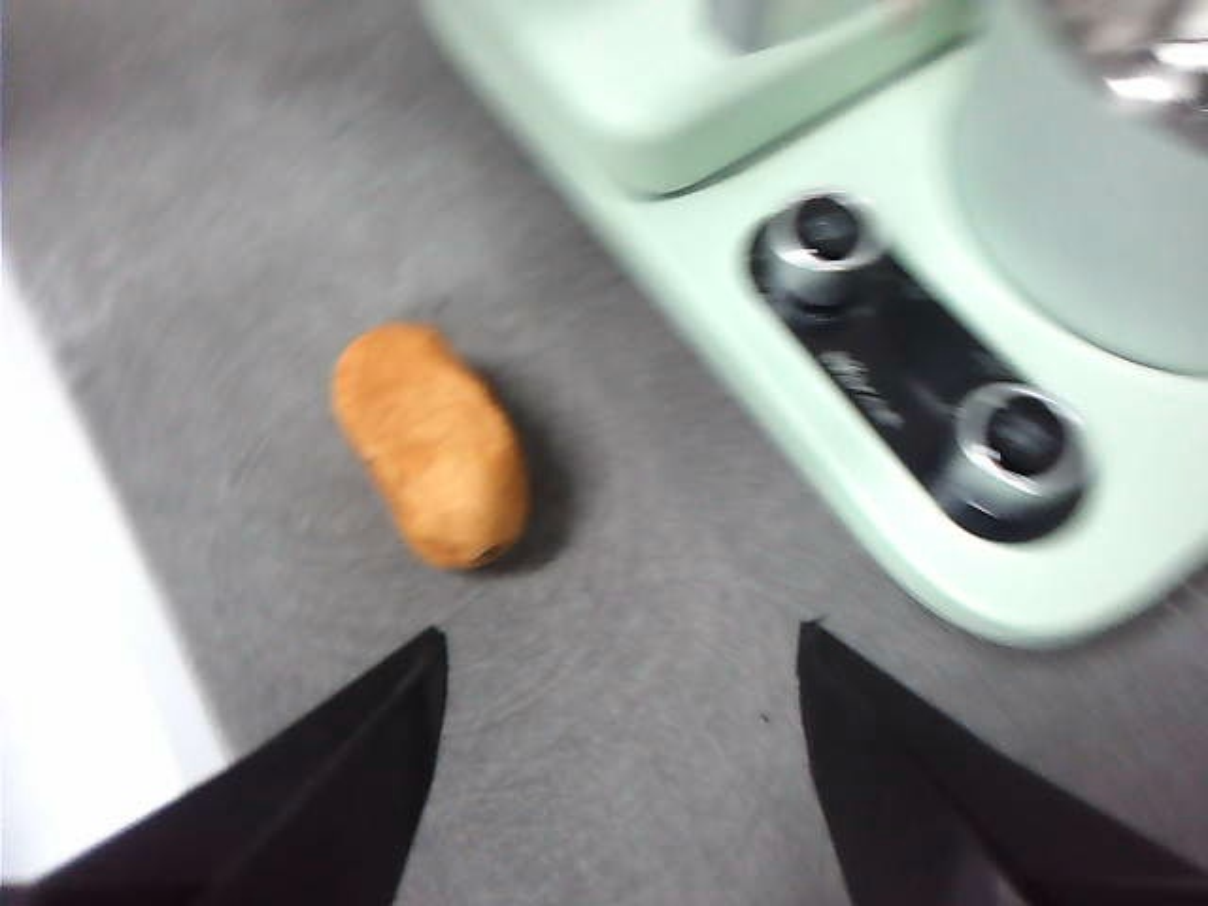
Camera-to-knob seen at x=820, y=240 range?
around 26.6 centimetres
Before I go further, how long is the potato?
around 8.9 centimetres
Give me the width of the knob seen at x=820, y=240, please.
around 3.2 centimetres
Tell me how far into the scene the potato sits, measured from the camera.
around 27.5 centimetres
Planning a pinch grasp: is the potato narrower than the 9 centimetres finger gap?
yep
